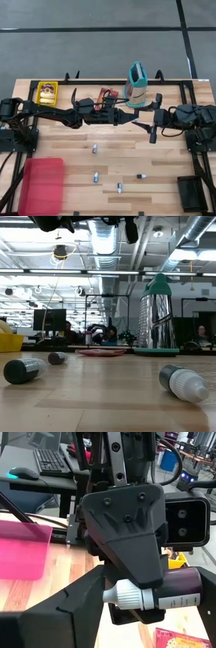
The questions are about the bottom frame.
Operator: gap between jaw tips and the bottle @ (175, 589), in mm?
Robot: 23mm.
